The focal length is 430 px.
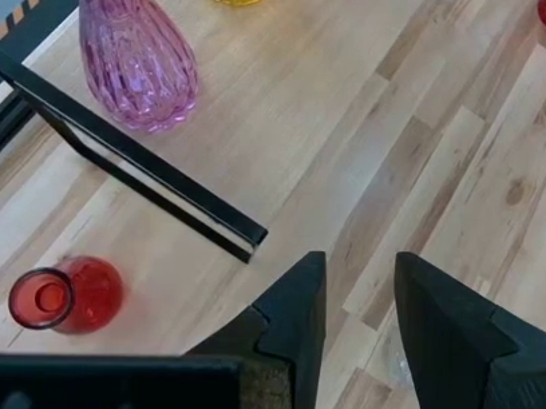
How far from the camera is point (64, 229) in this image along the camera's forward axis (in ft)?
1.437

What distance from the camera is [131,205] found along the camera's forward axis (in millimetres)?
447

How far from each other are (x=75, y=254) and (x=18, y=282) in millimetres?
103

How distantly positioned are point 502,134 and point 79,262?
47.4 centimetres

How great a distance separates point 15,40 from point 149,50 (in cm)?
130.5

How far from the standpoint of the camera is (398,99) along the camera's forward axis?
0.490 meters

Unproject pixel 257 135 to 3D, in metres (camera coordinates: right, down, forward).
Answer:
(-0.010, -0.050, 0.317)

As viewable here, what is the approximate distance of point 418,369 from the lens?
0.278ft

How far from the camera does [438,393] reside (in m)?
0.074

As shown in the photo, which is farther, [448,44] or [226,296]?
[448,44]

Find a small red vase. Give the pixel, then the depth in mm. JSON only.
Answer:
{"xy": [66, 294], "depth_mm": 335}

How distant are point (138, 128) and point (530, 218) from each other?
0.432 m

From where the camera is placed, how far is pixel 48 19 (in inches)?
52.38

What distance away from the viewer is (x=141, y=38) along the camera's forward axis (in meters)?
0.241

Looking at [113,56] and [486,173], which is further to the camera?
[486,173]

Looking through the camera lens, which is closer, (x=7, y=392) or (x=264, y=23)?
(x=7, y=392)

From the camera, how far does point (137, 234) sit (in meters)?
0.442

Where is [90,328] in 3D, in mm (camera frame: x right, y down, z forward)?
(-156, 107, 397)
